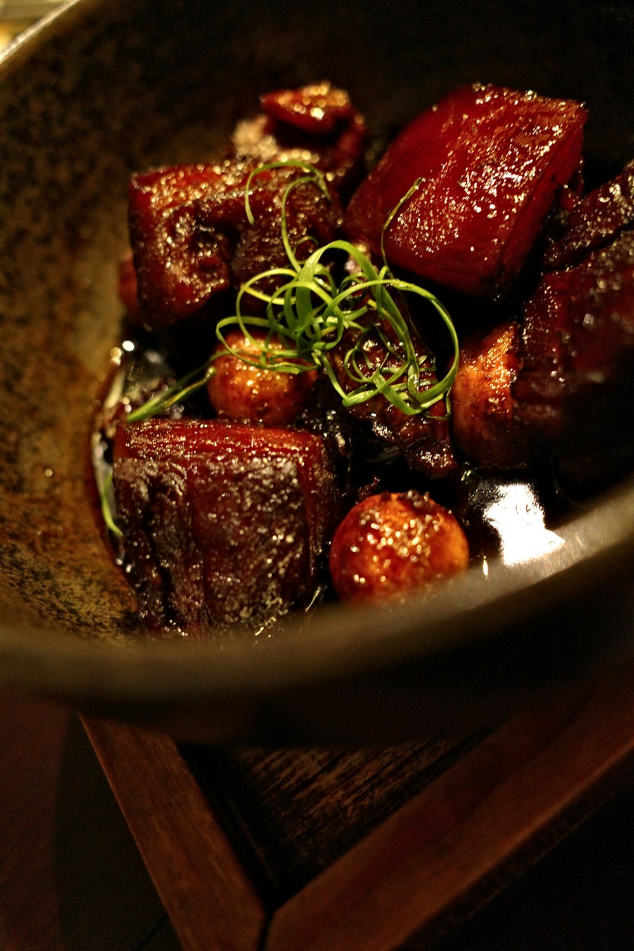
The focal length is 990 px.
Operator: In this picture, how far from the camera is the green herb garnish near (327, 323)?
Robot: 21.2 cm
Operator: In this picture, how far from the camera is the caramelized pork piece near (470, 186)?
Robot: 20.0 cm
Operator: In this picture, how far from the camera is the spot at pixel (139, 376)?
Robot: 25.2 cm
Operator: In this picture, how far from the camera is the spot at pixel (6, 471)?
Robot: 22.2 cm
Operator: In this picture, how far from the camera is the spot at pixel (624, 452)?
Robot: 18.1 cm
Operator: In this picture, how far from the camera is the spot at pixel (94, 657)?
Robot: 14.0 cm
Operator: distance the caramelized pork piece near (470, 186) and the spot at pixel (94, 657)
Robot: 12.1 cm
